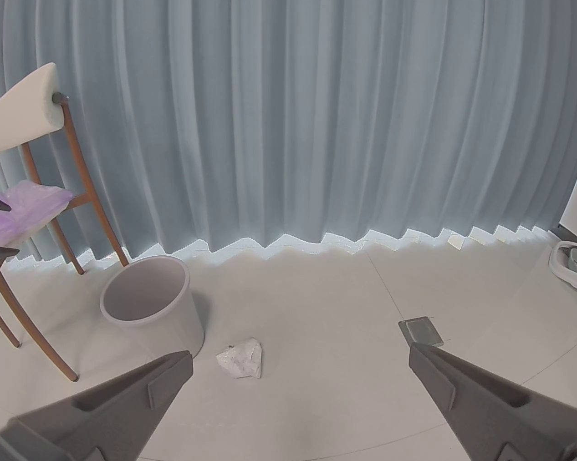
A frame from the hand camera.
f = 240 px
For point (372, 433) and point (314, 114), which is farther from the camera? Reply in plain English.

Of point (372, 433) and point (314, 114), the more distant from the viewpoint is point (314, 114).

does point (416, 150) sit further than 60 inches away from the lens
Return a boolean.

False

Give the depth of point (147, 61) relative to the camera. Reply in plain English.

Point (147, 61) sits 23.4 inches from the camera.

How far into the scene is point (382, 27), counting from the camera? Reply in plain English.

Seen from the camera, point (382, 27) lies at a depth of 22.2 inches.

Distance of point (395, 103) from the lens? Reply in plain English.

Point (395, 103) sits 28.7 inches from the camera.

